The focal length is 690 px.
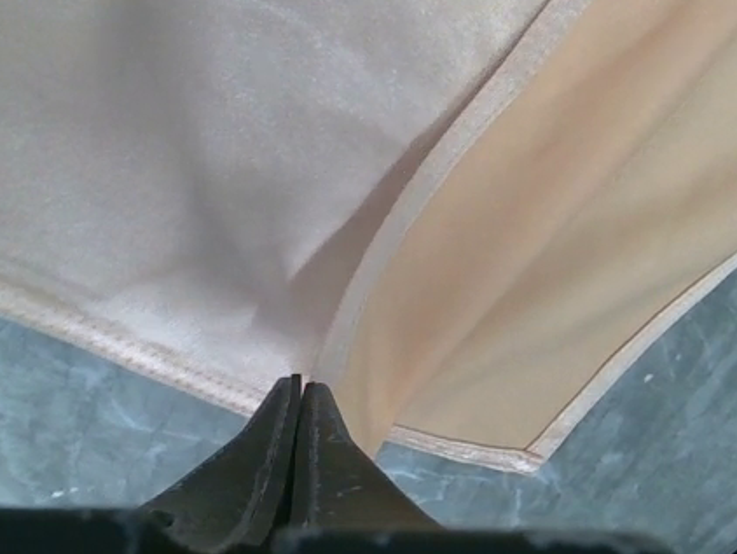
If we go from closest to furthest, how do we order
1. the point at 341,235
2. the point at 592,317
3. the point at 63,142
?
the point at 63,142
the point at 341,235
the point at 592,317

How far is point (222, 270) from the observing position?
0.535 feet

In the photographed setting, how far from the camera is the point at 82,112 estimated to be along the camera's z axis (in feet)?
0.453

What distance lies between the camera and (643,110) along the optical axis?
0.173 meters

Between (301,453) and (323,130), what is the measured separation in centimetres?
8.0

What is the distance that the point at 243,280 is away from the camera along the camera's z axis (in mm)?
166

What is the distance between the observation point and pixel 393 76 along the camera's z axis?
15.2 cm

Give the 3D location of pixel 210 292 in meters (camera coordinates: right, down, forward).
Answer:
(-0.039, 0.004, 0.165)

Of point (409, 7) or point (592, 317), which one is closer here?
point (409, 7)

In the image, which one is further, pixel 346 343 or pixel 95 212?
pixel 346 343

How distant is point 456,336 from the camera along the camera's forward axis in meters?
0.190

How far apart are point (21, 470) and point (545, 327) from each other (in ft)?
0.493

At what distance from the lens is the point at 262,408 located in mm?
122

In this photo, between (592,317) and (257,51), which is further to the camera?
(592,317)

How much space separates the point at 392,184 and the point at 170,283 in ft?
0.190

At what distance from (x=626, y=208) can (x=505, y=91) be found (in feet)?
0.165

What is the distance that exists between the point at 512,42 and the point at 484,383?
0.096m

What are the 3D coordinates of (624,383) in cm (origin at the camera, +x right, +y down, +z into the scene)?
(8.1, 3.4, 22.0)

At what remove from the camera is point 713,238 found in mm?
199

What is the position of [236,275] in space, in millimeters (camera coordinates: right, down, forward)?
(-32, 0, 165)

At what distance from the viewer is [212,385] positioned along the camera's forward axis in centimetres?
17.8

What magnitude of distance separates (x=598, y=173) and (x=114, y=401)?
137 mm

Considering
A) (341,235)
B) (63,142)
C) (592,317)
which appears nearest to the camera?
(63,142)
